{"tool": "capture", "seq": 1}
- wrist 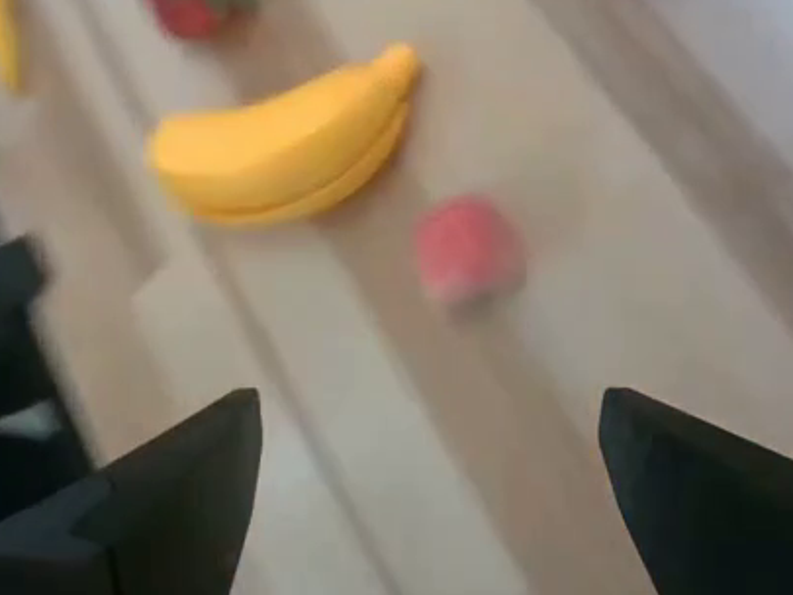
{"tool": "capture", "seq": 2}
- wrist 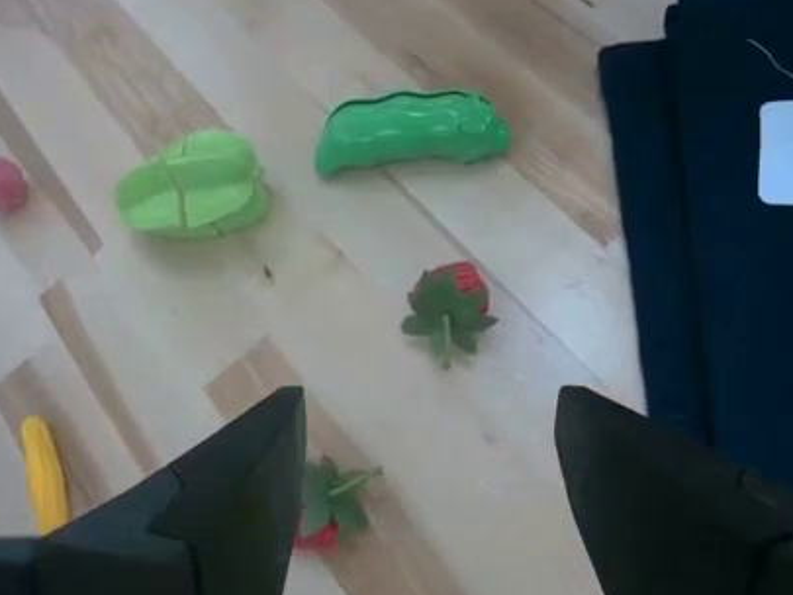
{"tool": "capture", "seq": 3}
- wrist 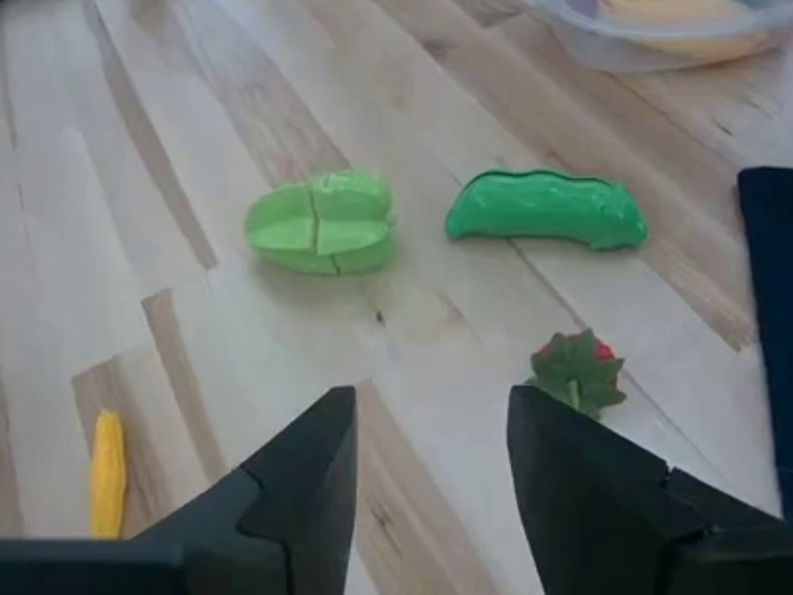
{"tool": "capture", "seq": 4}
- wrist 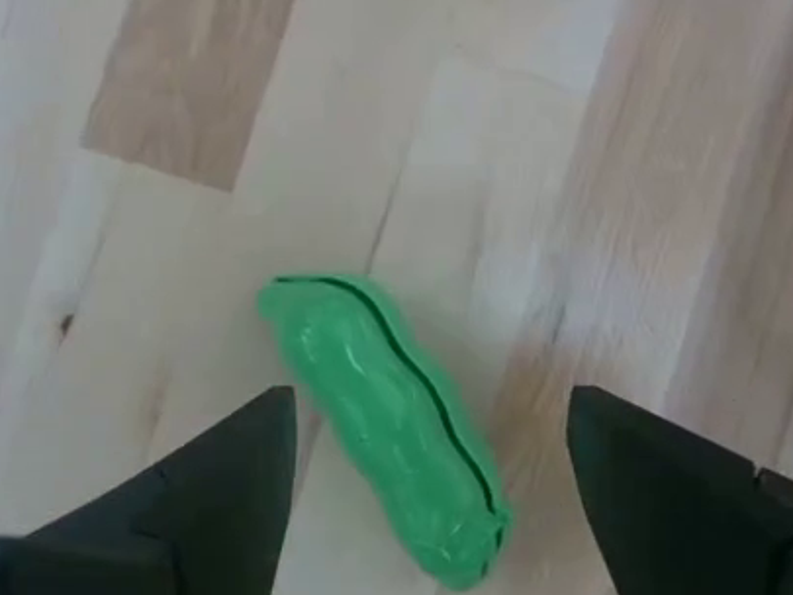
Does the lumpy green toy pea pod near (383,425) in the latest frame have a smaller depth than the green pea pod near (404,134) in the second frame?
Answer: yes
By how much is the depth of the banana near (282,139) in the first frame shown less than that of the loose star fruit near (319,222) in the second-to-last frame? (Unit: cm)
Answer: 12 cm
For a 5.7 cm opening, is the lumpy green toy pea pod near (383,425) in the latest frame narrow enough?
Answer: yes
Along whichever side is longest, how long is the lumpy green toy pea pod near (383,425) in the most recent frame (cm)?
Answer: 8 cm
